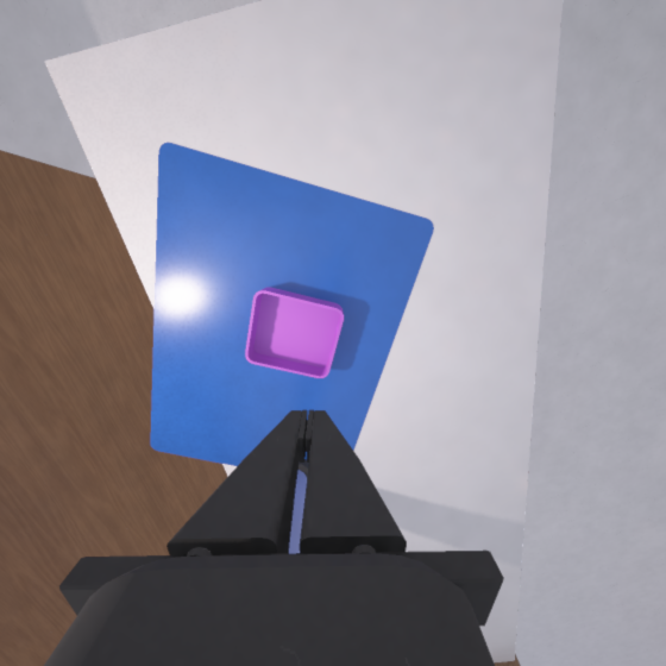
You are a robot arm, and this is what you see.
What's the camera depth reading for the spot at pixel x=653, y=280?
102.9 cm

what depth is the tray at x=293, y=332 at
42.7 cm

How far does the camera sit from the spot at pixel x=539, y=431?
127.7 cm

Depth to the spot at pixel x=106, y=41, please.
78.8 cm

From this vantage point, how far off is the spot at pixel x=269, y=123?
33.4 cm

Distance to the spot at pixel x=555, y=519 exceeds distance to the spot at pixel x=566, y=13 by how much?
71.9 cm

